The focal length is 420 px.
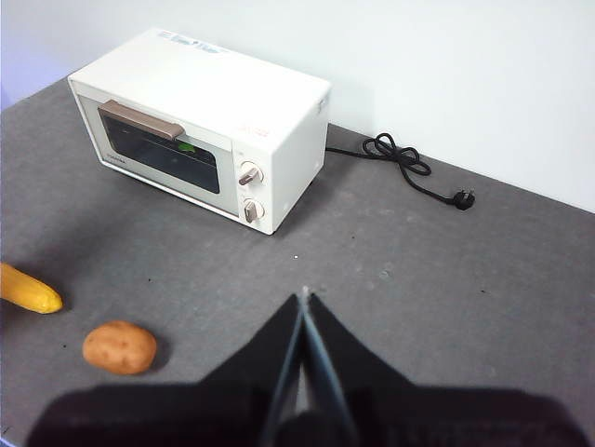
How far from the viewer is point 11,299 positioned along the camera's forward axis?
583mm

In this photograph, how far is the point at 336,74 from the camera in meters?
0.86

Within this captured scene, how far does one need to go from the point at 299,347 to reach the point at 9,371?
0.59 m

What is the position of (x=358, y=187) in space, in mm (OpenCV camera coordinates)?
(105, -68, 822)

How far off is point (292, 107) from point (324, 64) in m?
0.28

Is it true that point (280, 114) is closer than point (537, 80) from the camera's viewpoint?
Yes

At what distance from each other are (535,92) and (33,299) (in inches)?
33.25

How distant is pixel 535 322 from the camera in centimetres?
64.6

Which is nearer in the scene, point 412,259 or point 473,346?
point 473,346

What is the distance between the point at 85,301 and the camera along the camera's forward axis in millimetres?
618

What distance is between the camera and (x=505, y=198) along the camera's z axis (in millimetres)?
831

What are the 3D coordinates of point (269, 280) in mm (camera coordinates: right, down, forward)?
(-57, 93, 664)

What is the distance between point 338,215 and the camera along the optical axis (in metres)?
0.77

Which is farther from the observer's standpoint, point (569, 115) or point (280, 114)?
point (569, 115)

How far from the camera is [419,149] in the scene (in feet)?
2.96

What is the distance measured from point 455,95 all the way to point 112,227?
65.5 cm

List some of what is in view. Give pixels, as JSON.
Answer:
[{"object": "power cord", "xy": [409, 168]}]

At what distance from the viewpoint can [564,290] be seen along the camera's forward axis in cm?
69.1
